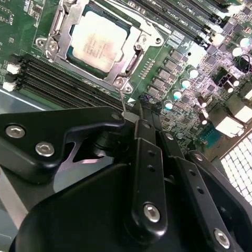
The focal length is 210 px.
From where the picture was taken, the spot at (117, 11) is about 17 centimeters away.
The distance between the lens and the cpu cover at pixel (138, 52) is 19 centimeters.
The spot at (228, 109) and the spot at (128, 150) differ in depth, and the closer of them is the spot at (128, 150).
The distance from the camera to the thin locking lever at pixel (122, 100) is 22 centimeters.
The photo places the spot at (28, 89) at a depth of 22 centimeters.
